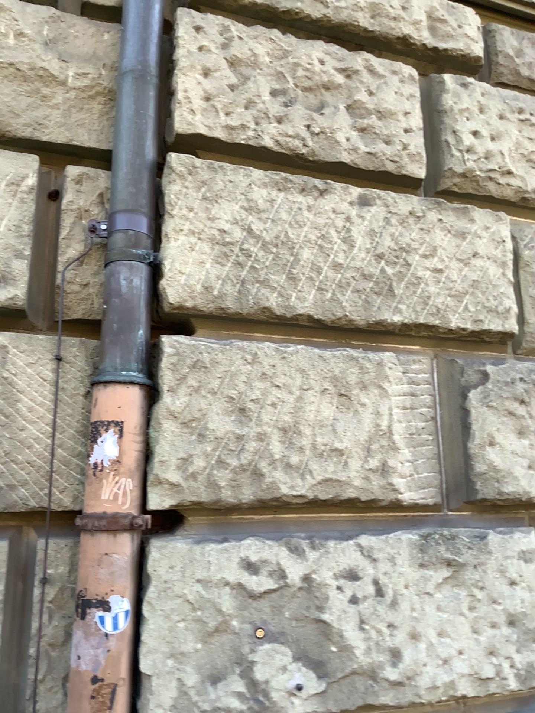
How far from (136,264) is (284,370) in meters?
0.48

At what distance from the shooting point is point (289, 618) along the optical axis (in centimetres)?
146

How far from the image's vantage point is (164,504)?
1.44 meters

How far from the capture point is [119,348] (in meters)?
1.52

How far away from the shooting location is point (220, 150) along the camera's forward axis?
5.65 feet

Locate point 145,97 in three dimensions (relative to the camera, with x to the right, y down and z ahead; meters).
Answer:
(-0.34, -0.69, 1.63)

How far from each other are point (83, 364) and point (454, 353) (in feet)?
3.76

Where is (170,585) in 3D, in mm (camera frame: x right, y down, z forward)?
(-225, 551, 1375)

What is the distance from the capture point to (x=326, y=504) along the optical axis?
5.30 feet

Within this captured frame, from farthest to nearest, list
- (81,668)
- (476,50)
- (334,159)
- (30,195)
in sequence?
(476,50), (334,159), (30,195), (81,668)

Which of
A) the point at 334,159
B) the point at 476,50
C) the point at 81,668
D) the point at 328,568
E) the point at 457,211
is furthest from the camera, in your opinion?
the point at 476,50

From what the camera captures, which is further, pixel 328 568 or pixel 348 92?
pixel 348 92

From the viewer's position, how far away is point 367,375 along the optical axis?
1665 mm

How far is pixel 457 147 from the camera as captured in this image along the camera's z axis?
6.56ft

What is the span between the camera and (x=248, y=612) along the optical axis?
143 centimetres

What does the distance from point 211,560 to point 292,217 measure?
955 millimetres

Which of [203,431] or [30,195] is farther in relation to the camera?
[30,195]

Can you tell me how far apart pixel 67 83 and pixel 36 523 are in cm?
123

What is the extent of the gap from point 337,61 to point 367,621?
5.45 ft

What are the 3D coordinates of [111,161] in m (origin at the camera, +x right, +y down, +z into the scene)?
(-0.44, -0.53, 1.66)

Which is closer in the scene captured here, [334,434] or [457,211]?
[334,434]

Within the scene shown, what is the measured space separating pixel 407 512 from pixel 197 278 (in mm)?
893

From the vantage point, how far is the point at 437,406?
1.84 meters
